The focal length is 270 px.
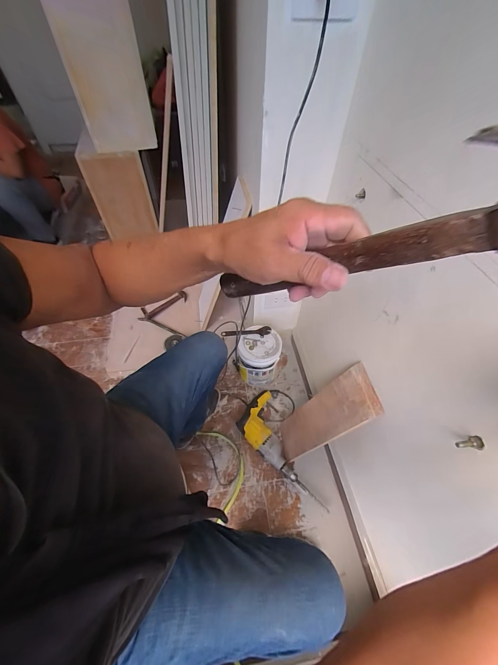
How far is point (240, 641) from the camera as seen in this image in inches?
14.68

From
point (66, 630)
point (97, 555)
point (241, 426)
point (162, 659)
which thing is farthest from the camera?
point (241, 426)

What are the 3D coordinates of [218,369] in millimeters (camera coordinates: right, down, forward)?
(-85, 103, 741)

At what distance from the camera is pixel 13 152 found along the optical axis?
128.2cm

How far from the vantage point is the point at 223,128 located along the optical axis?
1.119 m

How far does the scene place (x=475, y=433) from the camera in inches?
15.31

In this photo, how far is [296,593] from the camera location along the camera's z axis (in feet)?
1.286

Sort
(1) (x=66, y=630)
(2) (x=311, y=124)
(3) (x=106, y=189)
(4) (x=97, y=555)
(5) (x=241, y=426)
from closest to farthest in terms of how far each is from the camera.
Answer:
(1) (x=66, y=630) < (4) (x=97, y=555) < (2) (x=311, y=124) < (5) (x=241, y=426) < (3) (x=106, y=189)

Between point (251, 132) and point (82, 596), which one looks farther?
point (251, 132)

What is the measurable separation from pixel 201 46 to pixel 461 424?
114.5cm

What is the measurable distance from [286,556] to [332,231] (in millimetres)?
501

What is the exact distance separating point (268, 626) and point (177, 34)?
151.2 centimetres

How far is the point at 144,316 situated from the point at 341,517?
1133 millimetres

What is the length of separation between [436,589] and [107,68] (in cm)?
159.8

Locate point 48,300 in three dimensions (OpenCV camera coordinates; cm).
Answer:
(-21.5, -3.4, 28.6)

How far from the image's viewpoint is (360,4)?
0.520 metres

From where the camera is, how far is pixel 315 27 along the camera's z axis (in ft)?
1.595

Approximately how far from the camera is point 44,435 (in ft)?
0.722

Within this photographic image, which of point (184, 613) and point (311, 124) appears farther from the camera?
point (311, 124)

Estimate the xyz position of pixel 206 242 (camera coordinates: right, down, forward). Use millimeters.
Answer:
(-40, -84, 251)

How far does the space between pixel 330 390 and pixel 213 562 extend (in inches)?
19.16

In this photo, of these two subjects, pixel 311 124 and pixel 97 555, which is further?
pixel 311 124

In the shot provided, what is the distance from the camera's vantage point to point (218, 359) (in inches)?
27.67
